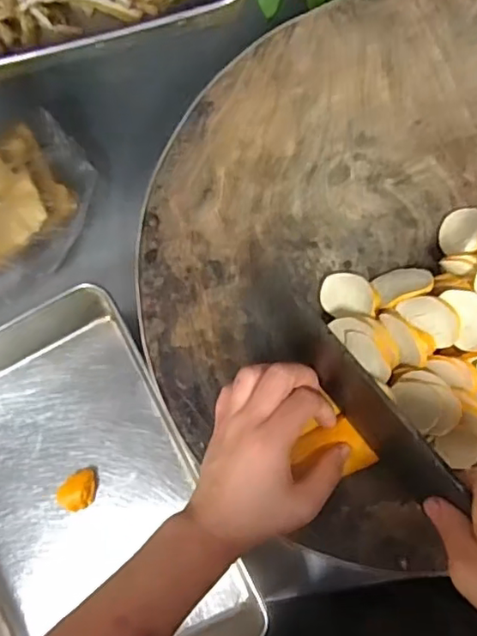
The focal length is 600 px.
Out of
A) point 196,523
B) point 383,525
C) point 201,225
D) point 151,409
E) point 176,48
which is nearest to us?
point 196,523

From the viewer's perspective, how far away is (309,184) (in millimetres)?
509

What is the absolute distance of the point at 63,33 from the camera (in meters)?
0.50

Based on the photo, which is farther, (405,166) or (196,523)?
(405,166)

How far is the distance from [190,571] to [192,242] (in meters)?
0.27

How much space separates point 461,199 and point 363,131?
0.10m

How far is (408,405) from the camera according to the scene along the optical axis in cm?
43.4

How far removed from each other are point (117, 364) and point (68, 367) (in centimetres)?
4.9

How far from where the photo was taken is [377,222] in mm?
496

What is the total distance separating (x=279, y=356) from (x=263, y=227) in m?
0.11

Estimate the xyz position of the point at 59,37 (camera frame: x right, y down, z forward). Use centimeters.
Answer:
(-13.7, -21.1, 49.7)

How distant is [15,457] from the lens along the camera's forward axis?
0.58m

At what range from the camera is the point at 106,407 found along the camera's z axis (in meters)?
0.57

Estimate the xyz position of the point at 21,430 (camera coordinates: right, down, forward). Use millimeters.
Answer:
(-216, 112, 583)

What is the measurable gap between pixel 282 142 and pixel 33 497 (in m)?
0.41

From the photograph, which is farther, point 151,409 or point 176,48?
point 176,48

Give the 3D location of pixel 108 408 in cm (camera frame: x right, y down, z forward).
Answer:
(-12.6, 8.9, 57.4)

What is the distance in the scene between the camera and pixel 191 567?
37.6 centimetres

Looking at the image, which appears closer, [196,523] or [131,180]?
[196,523]

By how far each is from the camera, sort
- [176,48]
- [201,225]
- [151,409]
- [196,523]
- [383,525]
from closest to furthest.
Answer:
[196,523] < [383,525] < [201,225] < [151,409] < [176,48]

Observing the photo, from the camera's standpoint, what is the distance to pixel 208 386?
1.613ft

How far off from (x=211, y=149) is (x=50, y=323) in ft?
0.79

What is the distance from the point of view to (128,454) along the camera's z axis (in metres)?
0.57
